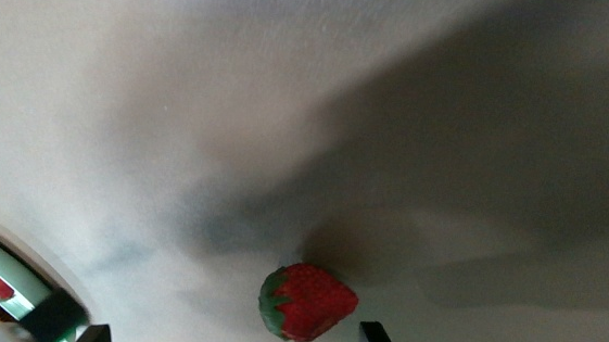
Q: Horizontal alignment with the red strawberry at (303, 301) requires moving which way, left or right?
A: Right.
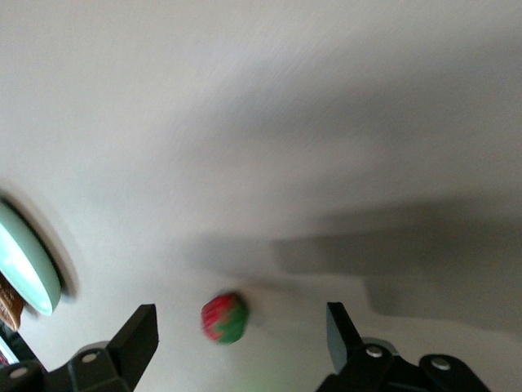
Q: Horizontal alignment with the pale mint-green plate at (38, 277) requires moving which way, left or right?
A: Left.
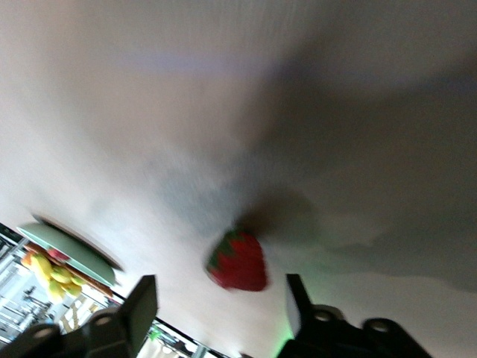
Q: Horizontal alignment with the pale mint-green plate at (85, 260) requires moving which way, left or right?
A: Left.
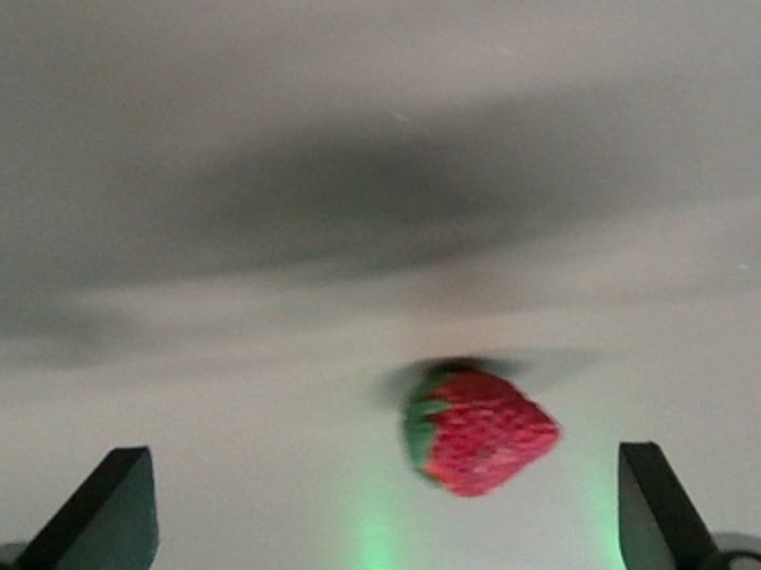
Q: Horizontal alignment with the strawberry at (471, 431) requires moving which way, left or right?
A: Right.
